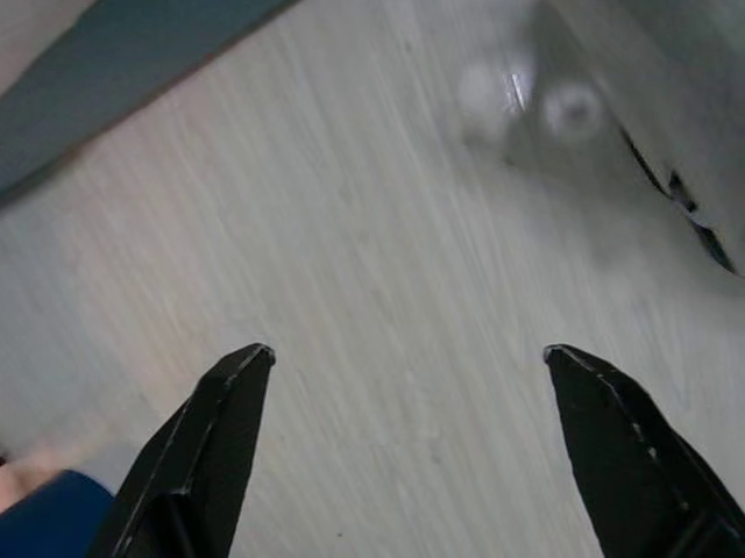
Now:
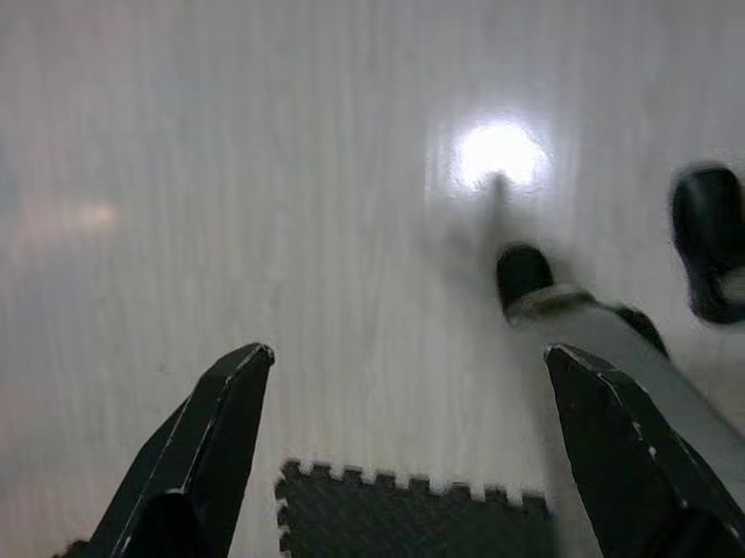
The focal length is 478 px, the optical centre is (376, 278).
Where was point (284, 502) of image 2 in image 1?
out of view
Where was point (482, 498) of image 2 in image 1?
out of view
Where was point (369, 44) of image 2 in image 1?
[394, 154]
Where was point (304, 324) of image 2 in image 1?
[437, 485]
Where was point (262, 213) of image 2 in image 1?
[342, 378]
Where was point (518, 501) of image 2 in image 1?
out of view
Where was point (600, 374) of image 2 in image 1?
on the gripper
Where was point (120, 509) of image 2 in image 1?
on the gripper
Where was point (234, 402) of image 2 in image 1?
on the gripper
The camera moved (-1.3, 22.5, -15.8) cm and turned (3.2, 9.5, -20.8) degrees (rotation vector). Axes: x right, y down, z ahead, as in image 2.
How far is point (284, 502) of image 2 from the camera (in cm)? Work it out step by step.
Match in image 1: out of view, so can't triangulate
Estimated depth ≈ 82.2 cm
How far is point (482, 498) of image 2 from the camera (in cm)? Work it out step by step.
Match in image 1: out of view, so can't triangulate
Estimated depth ≈ 71.7 cm
